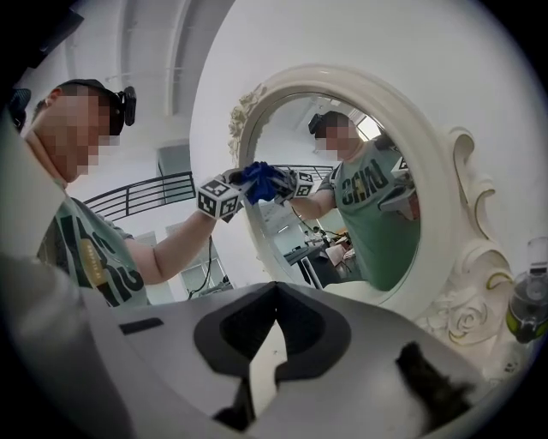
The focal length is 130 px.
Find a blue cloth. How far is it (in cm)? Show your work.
Position in the image: (263, 189)
Opposite edges: (255, 162), (268, 201)
Apparent span = sqrt((268 - 255)**2 + (201 - 162)**2) = 41 px
Actual span ~ 12.8 cm
Depth = focal length * actual span / apparent span = 130 * 12.8 / 41 = 40.6 cm
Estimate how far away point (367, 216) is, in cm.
46.8
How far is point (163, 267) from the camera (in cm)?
31.2
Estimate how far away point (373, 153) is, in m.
0.424
